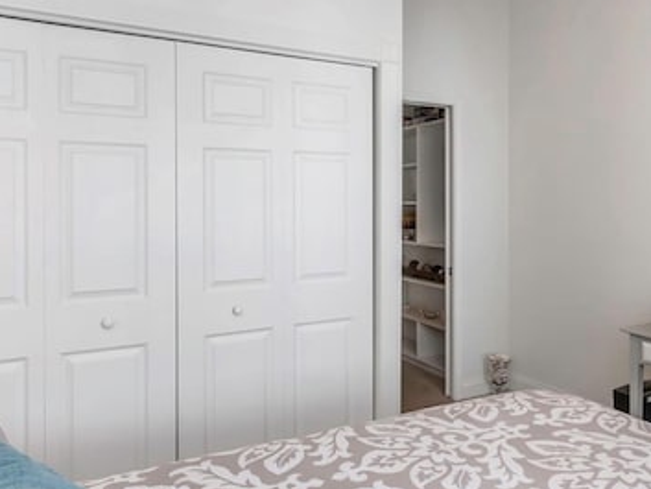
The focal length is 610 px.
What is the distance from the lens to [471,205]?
4.07 meters

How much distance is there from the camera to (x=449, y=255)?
4089 mm

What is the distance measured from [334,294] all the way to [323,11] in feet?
4.32

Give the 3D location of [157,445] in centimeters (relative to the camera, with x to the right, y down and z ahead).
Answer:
(-66, 80, 260)

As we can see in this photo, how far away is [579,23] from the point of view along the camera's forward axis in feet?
11.8

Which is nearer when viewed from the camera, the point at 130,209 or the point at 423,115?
the point at 130,209

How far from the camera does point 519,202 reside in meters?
4.12

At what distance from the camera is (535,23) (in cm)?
389

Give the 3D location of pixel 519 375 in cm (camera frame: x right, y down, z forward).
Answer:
(138, 93, 420)

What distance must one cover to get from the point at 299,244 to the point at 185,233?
1.69ft

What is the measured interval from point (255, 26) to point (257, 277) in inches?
42.8

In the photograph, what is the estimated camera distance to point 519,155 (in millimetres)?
4098

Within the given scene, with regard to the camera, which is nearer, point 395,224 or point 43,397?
point 43,397

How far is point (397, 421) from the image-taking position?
1.94m

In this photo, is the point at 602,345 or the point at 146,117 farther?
the point at 602,345

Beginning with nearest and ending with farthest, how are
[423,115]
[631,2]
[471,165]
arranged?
1. [631,2]
2. [471,165]
3. [423,115]

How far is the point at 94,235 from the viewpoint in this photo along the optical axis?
246cm

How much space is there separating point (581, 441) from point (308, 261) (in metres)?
1.51

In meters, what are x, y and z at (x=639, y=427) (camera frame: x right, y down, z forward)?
(0.96, 0.56, 1.77)

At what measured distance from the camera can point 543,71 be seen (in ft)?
12.7

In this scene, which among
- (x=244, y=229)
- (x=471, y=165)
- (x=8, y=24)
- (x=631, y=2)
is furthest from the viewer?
(x=471, y=165)

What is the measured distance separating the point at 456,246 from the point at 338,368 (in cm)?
149

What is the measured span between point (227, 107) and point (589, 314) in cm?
253
